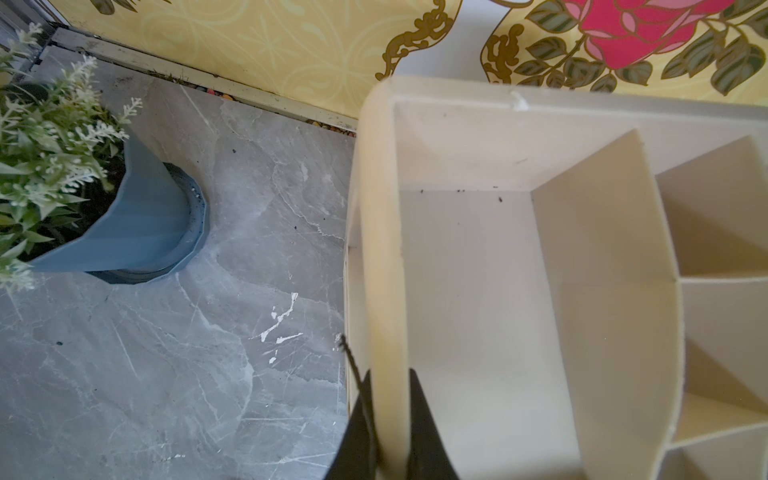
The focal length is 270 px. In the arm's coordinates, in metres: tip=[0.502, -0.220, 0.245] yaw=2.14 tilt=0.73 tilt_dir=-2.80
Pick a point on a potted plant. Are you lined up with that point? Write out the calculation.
Potted plant: pixel (105, 212)
Where the gripper would land if lowered straight down: (386, 385)
Offset right in the picture: about -0.186 m
Offset up in the picture: about 0.087 m
Picture right, in the arm's axes = (cos(yaw), sin(yaw)) = (cos(2.14), sin(2.14)) = (-0.539, 0.842)
Picture up, in the arm's axes = (-sin(yaw), cos(yaw)) = (-0.842, -0.539)
Move = offset right * picture right + offset up * picture up = -0.186 * (-0.539, 0.842) + 0.087 * (-0.842, -0.539) = (0.027, -0.204) m
Goal = tip + move = (0.502, -0.220) + (0.027, -0.204) = (0.529, -0.424) m
Length of the move = sqrt(0.027^2 + (-0.204)^2) = 0.206 m
Lined up (within 0.02 m)? 0.206 >= 0.02, so no
